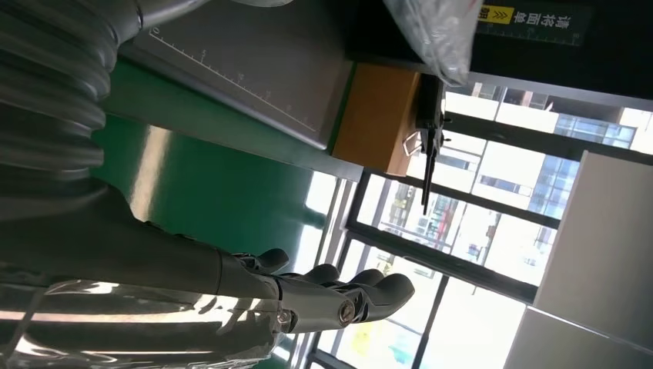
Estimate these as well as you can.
Estimate how far the spot at pixel (587, 165) lies from the spot at pixel (621, 330) in the physical scene. Measure in meters. A rough figure will do. -> Close to 1.2 m.
Between the spot at pixel (621, 330) and the spot at pixel (382, 84), which is nearer the lens? -> The spot at pixel (382, 84) is closer to the camera.
From where the camera stands, is the spot at pixel (587, 165) or the spot at pixel (494, 157) closer? -> Looks like the spot at pixel (587, 165).
What's the range from the camera to the spot at pixel (468, 137) (meters)? A rough figure will do. -> The camera is 3.1 m from the spot at pixel (468, 137).
Can you tell me whether the spot at pixel (280, 121) or the spot at pixel (638, 184) is closer to the camera? -> It's the spot at pixel (280, 121).
